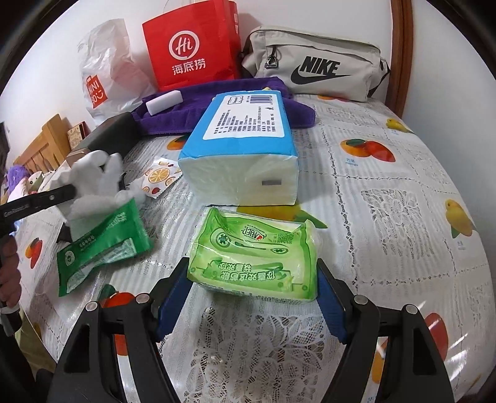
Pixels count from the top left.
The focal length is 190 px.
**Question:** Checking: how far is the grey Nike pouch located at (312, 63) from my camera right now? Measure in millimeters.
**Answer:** I'd estimate 317 mm.

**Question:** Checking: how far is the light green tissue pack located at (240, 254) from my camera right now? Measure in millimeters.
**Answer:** I'd estimate 105 mm.

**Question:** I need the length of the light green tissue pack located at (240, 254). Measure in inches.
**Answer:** around 2.8 in

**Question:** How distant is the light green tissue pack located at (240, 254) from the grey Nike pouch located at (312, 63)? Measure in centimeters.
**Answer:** It comes to 43.5 cm.

